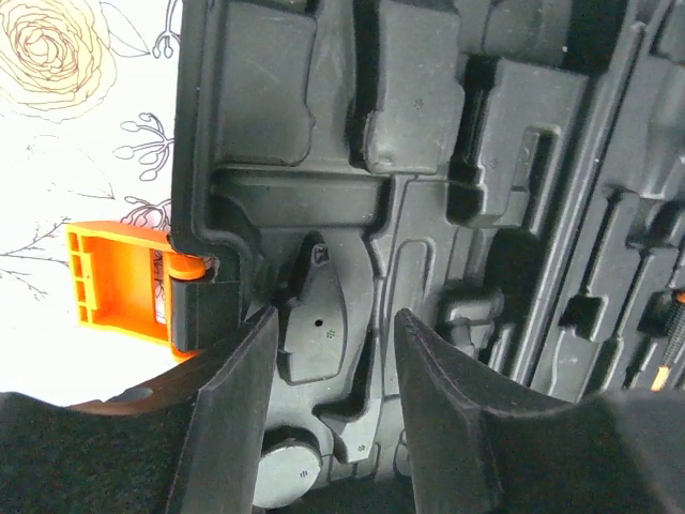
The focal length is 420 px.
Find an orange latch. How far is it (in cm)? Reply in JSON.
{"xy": [112, 254], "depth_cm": 13.9}
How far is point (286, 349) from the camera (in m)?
0.15
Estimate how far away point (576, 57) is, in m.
0.15
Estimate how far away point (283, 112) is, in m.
0.12
